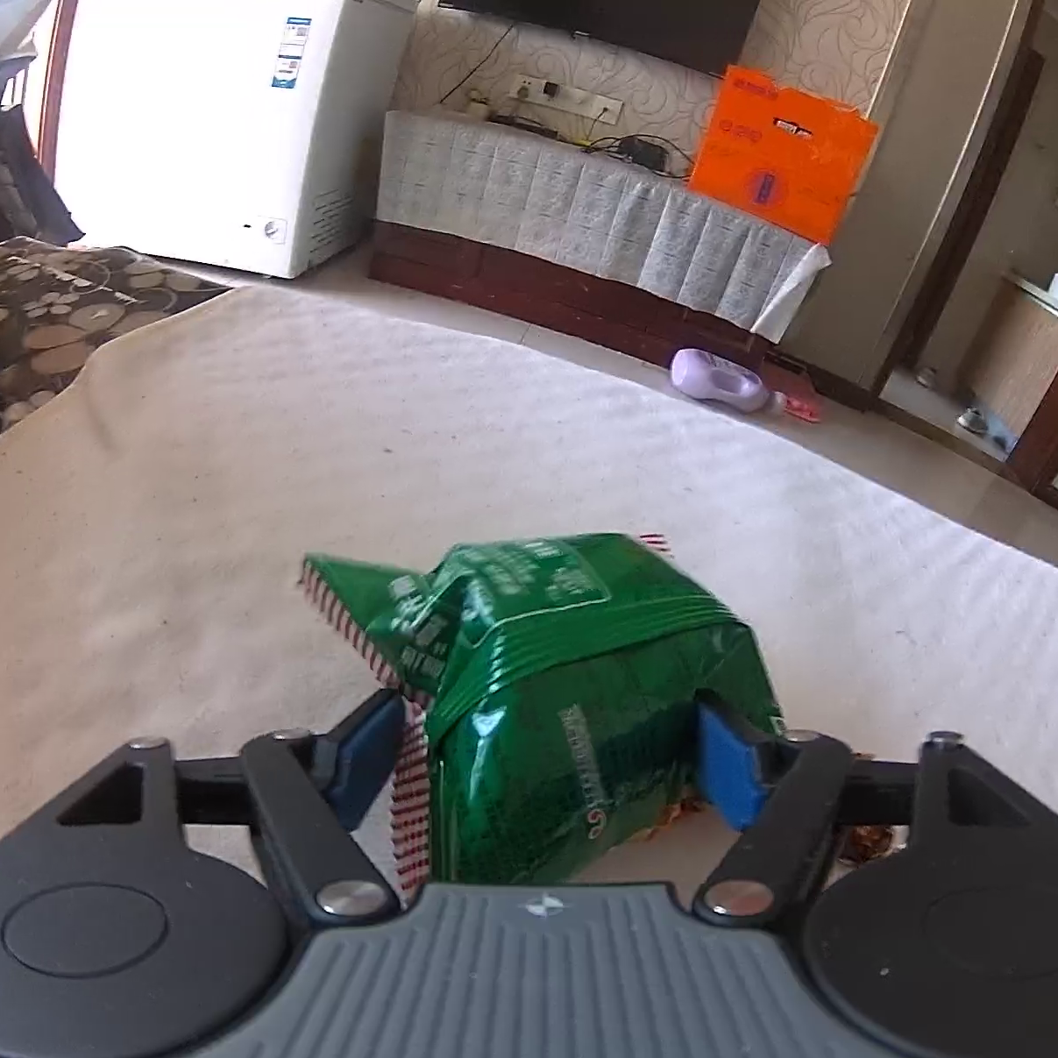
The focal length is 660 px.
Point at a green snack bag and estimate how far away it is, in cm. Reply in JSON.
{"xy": [556, 663], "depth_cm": 11.7}
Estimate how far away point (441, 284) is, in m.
1.720
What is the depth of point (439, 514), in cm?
26.4
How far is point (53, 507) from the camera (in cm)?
20.0
